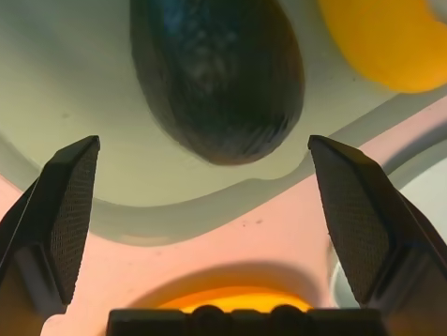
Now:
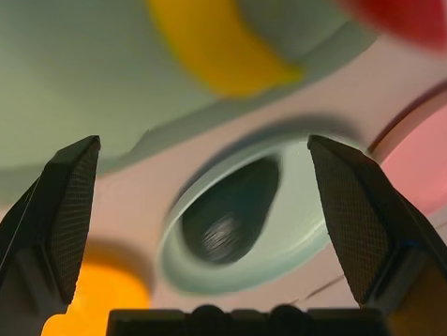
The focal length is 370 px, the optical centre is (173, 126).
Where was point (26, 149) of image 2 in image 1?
[187, 184]
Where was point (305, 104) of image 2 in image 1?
out of view
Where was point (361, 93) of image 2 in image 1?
out of view
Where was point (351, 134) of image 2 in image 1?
out of view
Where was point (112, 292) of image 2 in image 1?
hidden
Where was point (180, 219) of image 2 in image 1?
hidden
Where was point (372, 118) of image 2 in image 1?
out of view
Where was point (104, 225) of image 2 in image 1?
[264, 252]
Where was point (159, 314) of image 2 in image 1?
on the gripper
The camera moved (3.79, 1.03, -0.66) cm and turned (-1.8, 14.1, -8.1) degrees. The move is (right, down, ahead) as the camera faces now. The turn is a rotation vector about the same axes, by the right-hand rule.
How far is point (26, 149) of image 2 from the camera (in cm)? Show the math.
Same point in image 1: (187, 184)
Lens distortion: small
With the camera's turn undone = (187, 184) rotated by (1.8, -14.1, 8.1) degrees = (87, 168)
Parallax in x = 87 - 26 = 61 px
Pixels from centre = 87 - 173 = -86 px
Depth = (focal length * move right - pixels from centre * move ahead) / parallax = (370 * 3.79 - (-86) * (-0.66)) / 61 = (1402.3 - 56.76) / 61 = 1345.54 / 61 = 22.1 cm
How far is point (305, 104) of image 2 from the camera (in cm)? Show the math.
Same point in image 1: out of view, so can't triangulate
Depth ≈ 26.5 cm
